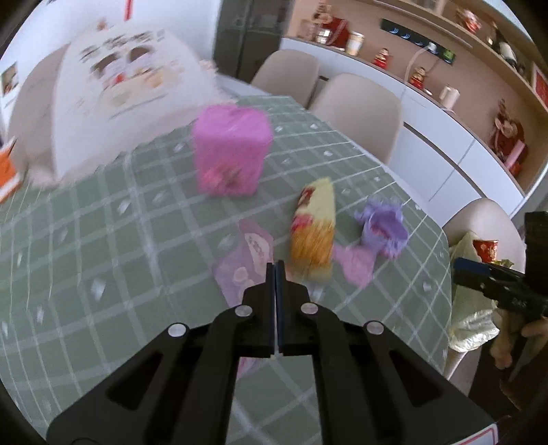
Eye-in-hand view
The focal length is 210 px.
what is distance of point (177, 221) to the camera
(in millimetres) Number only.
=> 215
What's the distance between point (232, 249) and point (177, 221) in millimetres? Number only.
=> 69
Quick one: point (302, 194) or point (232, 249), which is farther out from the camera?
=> point (302, 194)
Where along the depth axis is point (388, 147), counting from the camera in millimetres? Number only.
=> 779
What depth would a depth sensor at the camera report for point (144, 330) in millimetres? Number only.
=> 138
